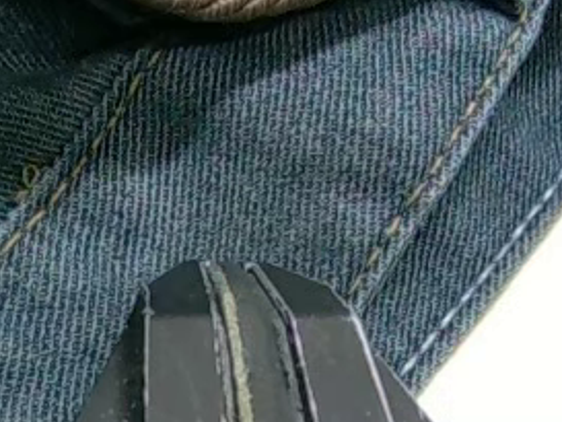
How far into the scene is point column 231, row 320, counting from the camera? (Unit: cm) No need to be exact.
The depth is 7 cm.
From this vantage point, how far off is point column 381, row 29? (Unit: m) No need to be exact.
About 0.11 m from the camera.
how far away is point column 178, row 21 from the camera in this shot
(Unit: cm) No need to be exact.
About 11 cm.
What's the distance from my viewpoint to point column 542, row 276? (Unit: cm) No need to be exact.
The depth is 12 cm.
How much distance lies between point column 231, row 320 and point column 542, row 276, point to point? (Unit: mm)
They're about 59 mm apart.
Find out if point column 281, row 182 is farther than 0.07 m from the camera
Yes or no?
yes
